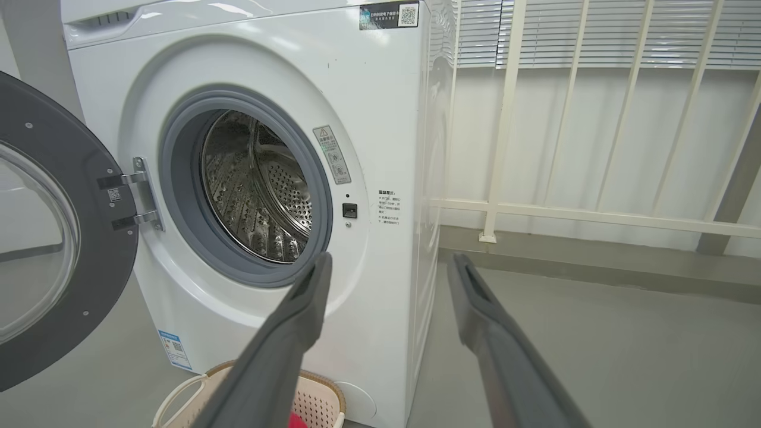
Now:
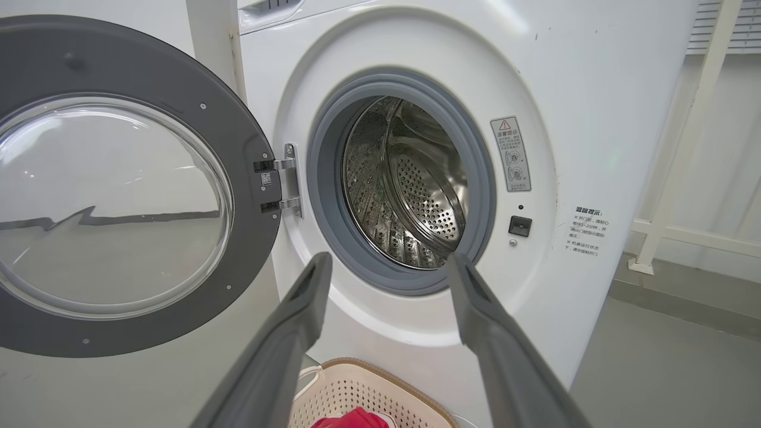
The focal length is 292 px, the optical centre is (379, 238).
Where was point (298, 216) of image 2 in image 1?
[159, 230]
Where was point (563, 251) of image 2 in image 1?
[378, 224]
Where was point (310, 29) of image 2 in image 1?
[142, 48]
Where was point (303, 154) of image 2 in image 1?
[154, 166]
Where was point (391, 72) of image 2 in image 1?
[226, 88]
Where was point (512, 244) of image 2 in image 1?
[348, 225]
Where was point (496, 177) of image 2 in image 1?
[326, 174]
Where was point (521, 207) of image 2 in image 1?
[347, 195]
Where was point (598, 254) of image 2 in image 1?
[399, 222]
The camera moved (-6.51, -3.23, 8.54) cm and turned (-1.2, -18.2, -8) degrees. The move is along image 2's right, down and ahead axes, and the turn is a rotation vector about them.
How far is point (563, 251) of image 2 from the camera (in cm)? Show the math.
In image 1: (378, 224)
Lens distortion: small
Corrected for the turn = (378, 224) rotated by (1.2, 18.2, 8) degrees = (476, 224)
Parallax in x = 476 - 563 = -87 px
Pixels from centre = 476 - 379 = 97 px
Depth = (focal length × move right - pixels from centre × move ahead) / parallax = (292 × (-6.51) - 97 × 8.54) / (-87) = (-1900.92 - 828.38) / (-87) = -2729.3 / (-87) = 31.4 cm
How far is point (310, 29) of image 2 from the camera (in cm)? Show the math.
In image 1: (142, 48)
Lens distortion: too large to triangulate
Estimated depth ≈ 40.9 cm
